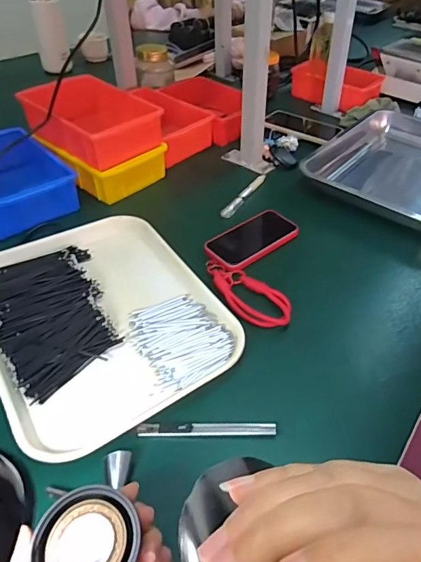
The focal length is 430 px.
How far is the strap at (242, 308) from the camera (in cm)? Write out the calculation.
Edge pixels: (206, 269), (291, 312)
True size across the view ≈ 11.9 cm
Apparent size = sqrt((291 - 206)^2 + (312 - 269)^2) = 95 px
Distance from the camera = focal length * true size / apparent size = 430 * 11.9 / 95 = 53.9 cm
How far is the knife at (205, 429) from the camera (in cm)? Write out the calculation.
Edge pixels: (135, 430), (277, 430)
True size across the view ≈ 13.2 cm
Apparent size = 277 - 135 = 142 px
Distance from the camera = focal length * true size / apparent size = 430 * 13.2 / 142 = 40.0 cm
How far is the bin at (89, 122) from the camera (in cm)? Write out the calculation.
Edge pixels: (25, 89), (148, 152)
True size across the view ≈ 22.1 cm
Apparent size = sqrt((148 - 25)^2 + (152 - 89)^2) = 138 px
Distance from the camera = focal length * true size / apparent size = 430 * 22.1 / 138 = 68.9 cm
